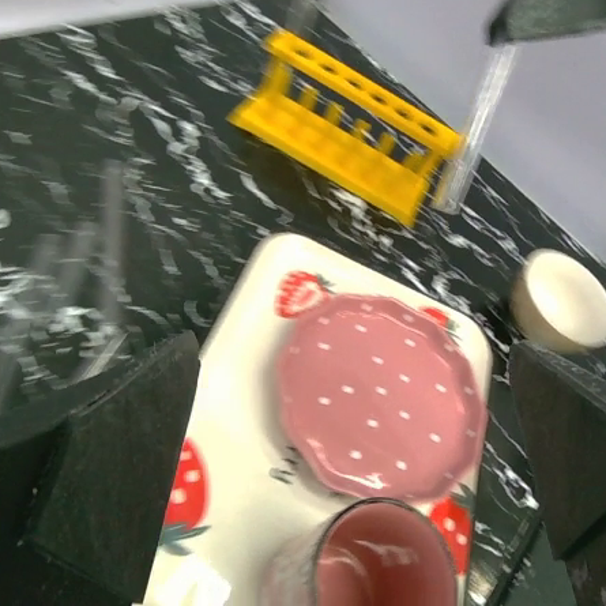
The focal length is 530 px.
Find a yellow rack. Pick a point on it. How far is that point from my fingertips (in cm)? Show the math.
Where the fingertips would meet: pixel (355, 353), depth ≈ 14.9 cm
Yellow rack: pixel (286, 123), depth ≈ 62.3 cm
Ahead = object depth - fingertip depth = 62.3 - 14.9 = 47.4 cm
Right of the fingertips ≈ -8.8 cm
Down from the fingertips ≈ -20.8 cm
Total distance = √(ahead² + right² + down²) = √(47.4² + (-8.8)² + (-20.8)²) = 52.5 cm
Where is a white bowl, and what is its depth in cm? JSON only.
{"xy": [561, 307], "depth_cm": 59.6}
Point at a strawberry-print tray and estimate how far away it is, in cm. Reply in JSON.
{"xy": [247, 493], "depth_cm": 39.1}
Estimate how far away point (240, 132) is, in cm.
60.5
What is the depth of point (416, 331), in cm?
52.2
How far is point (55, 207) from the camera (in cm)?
46.1
